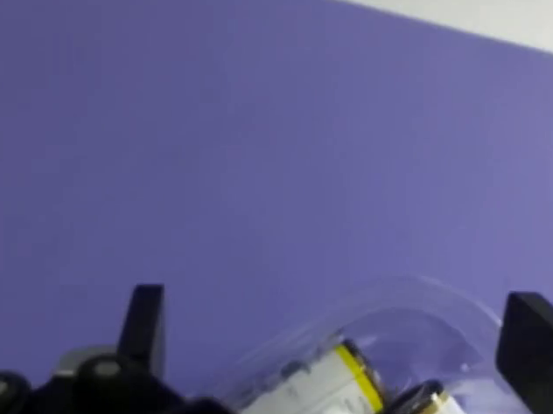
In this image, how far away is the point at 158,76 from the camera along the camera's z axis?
0.269 metres

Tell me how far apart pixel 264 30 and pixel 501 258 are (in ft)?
0.436

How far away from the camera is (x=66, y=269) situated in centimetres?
25.4

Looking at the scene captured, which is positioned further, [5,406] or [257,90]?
[257,90]

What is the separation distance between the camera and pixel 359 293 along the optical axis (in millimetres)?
254

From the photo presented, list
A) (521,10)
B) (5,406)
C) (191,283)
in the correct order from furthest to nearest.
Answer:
(521,10)
(191,283)
(5,406)

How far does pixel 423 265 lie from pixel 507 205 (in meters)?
0.040

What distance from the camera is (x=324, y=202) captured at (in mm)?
260

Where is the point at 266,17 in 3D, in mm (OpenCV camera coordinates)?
(-5, -80, 274)

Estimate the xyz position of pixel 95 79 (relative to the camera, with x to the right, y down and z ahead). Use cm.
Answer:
(-7.7, -5.4, 26.9)

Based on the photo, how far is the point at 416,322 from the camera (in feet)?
0.826

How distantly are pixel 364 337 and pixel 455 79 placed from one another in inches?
4.36

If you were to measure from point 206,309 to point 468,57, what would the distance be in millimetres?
147

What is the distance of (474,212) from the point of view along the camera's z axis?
260 millimetres

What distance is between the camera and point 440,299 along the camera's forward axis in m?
0.254

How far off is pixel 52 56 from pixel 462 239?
18.5cm

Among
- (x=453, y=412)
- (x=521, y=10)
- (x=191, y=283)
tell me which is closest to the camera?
(x=453, y=412)

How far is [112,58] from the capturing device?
27.0 centimetres

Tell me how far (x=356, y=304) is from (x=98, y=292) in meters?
0.103

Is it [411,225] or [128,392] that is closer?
[128,392]

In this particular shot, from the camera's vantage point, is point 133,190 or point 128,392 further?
point 133,190

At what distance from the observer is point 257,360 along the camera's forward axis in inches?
9.76

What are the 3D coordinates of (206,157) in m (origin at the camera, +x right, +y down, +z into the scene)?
(-0.029, -0.020, 0.263)
